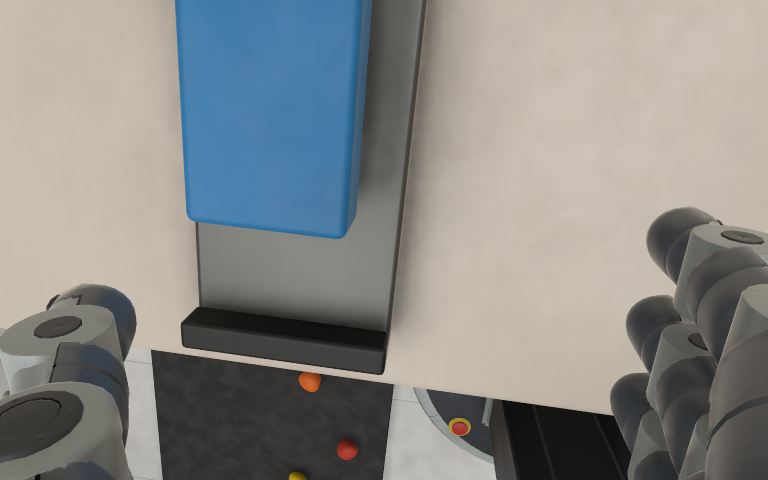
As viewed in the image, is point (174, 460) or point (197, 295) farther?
point (174, 460)

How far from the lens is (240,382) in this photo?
1.363m

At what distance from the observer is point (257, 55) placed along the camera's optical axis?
0.253 meters

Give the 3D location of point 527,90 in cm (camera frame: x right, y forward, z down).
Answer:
(10.3, 34.2, -10.7)

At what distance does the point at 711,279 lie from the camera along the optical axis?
105mm

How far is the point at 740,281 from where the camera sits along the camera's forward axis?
97 mm

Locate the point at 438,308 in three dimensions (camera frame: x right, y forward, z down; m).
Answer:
(0.047, 0.408, 0.059)

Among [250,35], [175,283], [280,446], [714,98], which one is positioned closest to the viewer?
[250,35]

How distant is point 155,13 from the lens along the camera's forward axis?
351 mm

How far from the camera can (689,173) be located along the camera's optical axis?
350 mm

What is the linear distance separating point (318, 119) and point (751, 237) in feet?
0.662

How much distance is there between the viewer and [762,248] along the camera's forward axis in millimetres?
111

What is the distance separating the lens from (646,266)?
37.7cm

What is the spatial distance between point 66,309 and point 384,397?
1.269 m

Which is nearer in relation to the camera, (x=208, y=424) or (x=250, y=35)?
(x=250, y=35)

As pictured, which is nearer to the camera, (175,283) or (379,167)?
(379,167)

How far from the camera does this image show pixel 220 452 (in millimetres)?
1460

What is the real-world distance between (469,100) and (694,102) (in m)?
0.156

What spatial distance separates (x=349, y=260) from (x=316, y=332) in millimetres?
61

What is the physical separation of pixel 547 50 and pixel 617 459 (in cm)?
71.6

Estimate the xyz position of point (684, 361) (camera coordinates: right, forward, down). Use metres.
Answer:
(0.077, 0.122, 0.031)

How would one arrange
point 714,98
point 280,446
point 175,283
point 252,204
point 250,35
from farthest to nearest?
point 280,446, point 175,283, point 714,98, point 252,204, point 250,35

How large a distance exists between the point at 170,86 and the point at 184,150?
12.5cm
